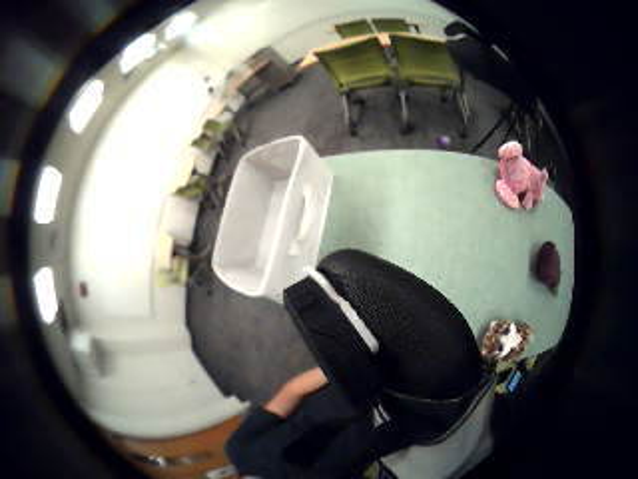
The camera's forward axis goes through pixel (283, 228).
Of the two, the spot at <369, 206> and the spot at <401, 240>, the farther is the spot at <369, 206>.
